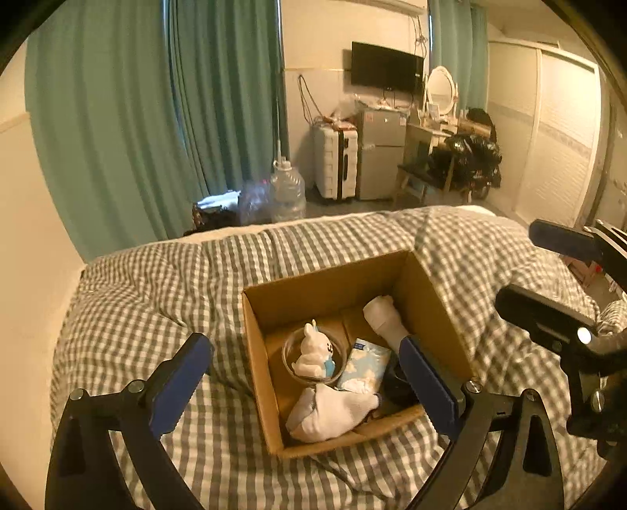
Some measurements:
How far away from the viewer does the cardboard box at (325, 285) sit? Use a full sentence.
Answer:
The range from the camera to the cardboard box at (325, 285) is 30 cm.
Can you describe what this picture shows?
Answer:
A gripper's dark jaws reach toward an open cardboard box of small items on a checked bed, in a room with green curtains, a suitcase and a small fridge.
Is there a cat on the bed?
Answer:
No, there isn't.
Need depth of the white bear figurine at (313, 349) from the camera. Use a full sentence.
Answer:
The photo places the white bear figurine at (313, 349) at a depth of 28 cm.
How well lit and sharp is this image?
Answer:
The room is well lit and the picture is reasonably clear, with dark rounded corners around the view.
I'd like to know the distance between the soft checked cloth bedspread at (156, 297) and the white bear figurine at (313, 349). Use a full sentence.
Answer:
The real-world distance between the soft checked cloth bedspread at (156, 297) and the white bear figurine at (313, 349) is approximately 32 cm.
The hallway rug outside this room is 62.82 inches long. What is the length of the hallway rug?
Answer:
62.82 inches
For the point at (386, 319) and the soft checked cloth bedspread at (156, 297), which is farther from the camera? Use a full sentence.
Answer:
Of the two, the point at (386, 319) and the soft checked cloth bedspread at (156, 297), the farther is the soft checked cloth bedspread.
